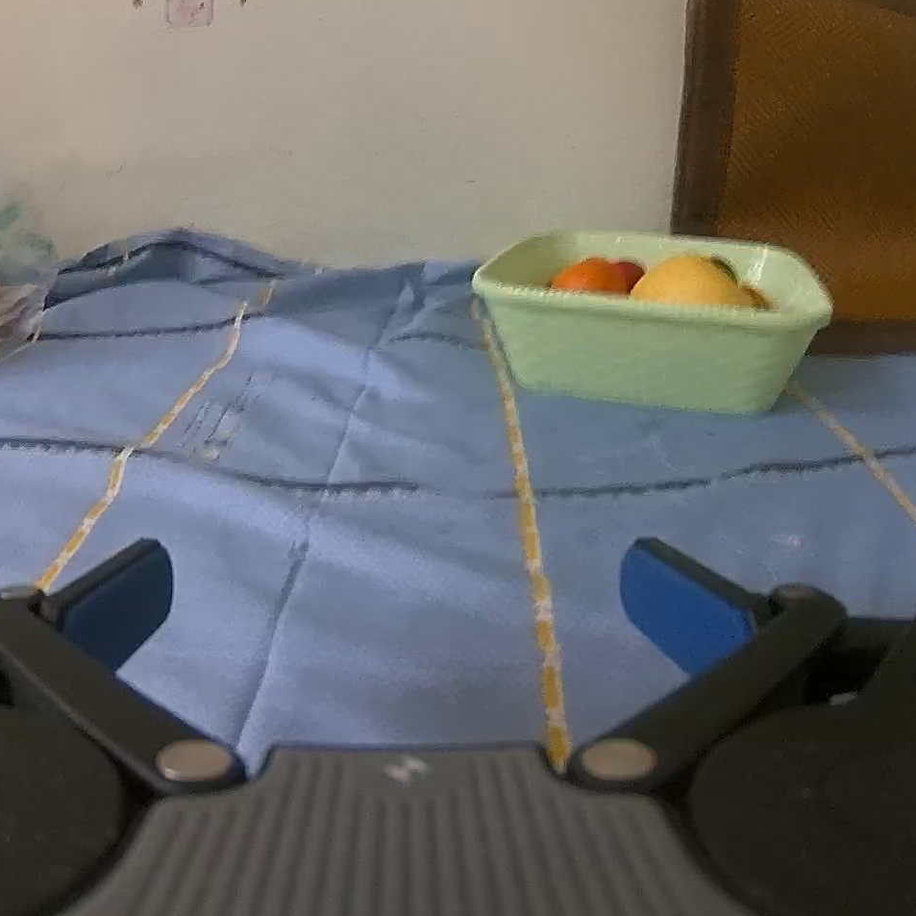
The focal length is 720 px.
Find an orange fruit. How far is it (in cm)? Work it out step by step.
Pixel: (593, 272)
Edges: (559, 272), (626, 277)
Size in pixels = √((626 − 559)² + (277 − 272)²) = 67 px
Actual size ≈ 3.3 cm
Distance from the camera = focal length × actual size / size in pixels = 720 × 3.3 / 67 = 35.5 cm
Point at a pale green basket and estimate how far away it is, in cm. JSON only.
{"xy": [593, 346], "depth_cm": 31.2}
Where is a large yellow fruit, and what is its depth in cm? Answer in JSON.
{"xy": [679, 281], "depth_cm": 30.7}
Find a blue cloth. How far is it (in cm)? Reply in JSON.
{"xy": [316, 446], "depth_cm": 29.0}
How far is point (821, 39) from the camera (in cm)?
41.4
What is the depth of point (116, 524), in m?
0.235
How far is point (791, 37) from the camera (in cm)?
41.5
